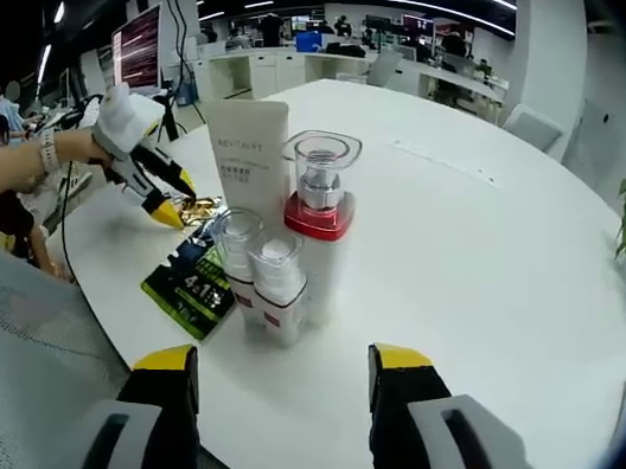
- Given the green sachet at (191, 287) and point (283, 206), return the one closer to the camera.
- point (283, 206)
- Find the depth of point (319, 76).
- about 236.4 centimeters
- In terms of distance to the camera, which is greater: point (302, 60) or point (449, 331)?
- point (302, 60)
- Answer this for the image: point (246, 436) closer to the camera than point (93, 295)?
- yes
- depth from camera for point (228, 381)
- about 18.0 centimeters
